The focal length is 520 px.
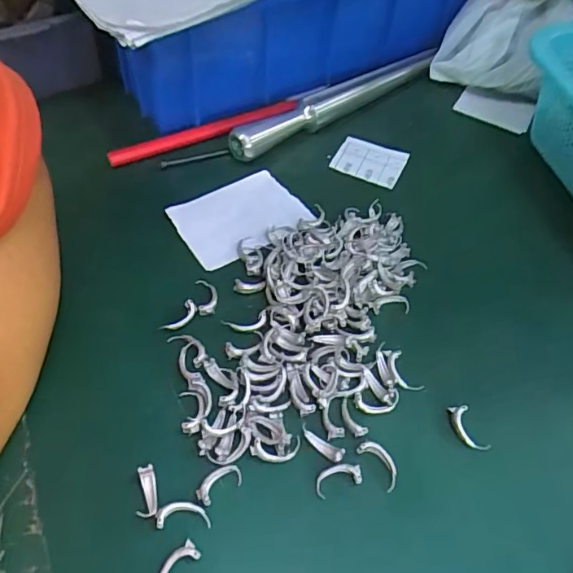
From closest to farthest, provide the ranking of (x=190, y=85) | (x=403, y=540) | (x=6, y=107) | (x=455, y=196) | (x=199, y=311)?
(x=6, y=107) → (x=403, y=540) → (x=199, y=311) → (x=455, y=196) → (x=190, y=85)

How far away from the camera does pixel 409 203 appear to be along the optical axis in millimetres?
335

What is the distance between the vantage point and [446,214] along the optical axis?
33.9cm

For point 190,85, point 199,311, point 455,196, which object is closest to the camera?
point 199,311

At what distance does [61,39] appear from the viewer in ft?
1.213

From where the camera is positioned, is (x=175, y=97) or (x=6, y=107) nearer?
(x=6, y=107)

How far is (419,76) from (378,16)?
6.4 cm

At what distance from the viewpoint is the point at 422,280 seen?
0.298m

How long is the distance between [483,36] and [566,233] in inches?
6.17

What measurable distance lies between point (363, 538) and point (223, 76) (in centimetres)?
37.5

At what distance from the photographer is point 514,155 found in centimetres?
37.9

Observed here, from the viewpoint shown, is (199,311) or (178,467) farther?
(199,311)

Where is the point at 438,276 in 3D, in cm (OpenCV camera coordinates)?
(8.8, -0.6, 30.2)

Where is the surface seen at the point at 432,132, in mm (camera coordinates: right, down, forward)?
(108, -114, 385)

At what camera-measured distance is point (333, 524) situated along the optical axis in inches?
8.69

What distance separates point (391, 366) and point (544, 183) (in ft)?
0.651

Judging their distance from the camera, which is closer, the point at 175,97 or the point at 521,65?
the point at 521,65

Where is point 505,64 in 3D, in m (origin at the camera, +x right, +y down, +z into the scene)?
(0.157, -0.159, 0.375)

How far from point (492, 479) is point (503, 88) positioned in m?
0.278

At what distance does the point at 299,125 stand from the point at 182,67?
13.0 centimetres

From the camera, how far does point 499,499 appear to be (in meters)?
0.230

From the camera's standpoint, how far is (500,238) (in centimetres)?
33.6

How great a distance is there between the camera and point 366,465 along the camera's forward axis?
23.3 centimetres
